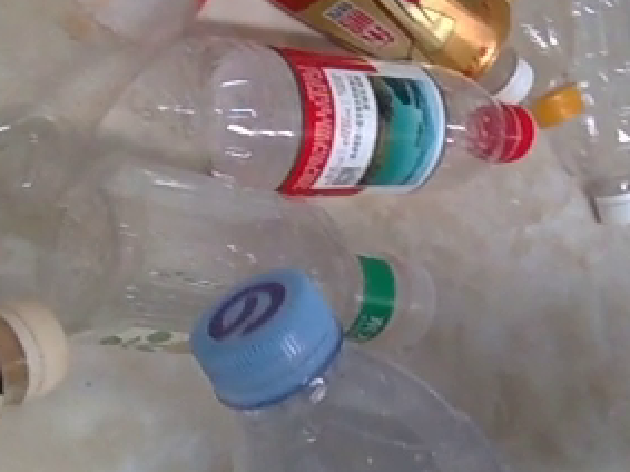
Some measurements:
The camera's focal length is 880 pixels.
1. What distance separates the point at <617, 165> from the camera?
Roughly 0.564 meters.
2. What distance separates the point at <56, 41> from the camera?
Roughly 0.338 meters.
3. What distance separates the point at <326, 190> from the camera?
Roughly 0.368 meters.
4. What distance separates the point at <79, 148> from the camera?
Roughly 0.309 meters.
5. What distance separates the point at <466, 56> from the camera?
Roughly 0.450 meters.
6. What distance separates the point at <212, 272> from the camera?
Roughly 0.314 meters.
